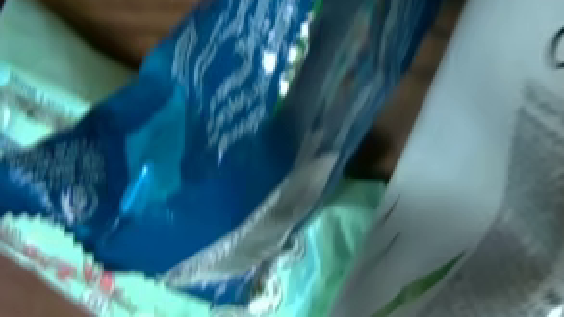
<question>Going by depth from the camera, is the spot at pixel [528, 262] the nearer one relative to the spot at pixel [391, 275]? Write 1 for yes and 0 for no.</question>
<answer>1</answer>
<question>Which one is farther, camera-wise: the spot at pixel [64, 239] or the spot at pixel [314, 150]?</question>
<answer>the spot at pixel [64, 239]</answer>
<question>Camera-wise, the spot at pixel [293, 25] or the spot at pixel [128, 235], which is closer?</question>
<answer>the spot at pixel [293, 25]</answer>
<question>what is distance between the spot at pixel [64, 239] and the spot at pixel [293, 25]
Report lengths in inches.</question>
<answer>4.1 inches</answer>
<question>What's the as-the-crow-flies distance from the spot at pixel [128, 235] to the spot at pixel [208, 20], in inches?</question>
<answer>1.6 inches</answer>
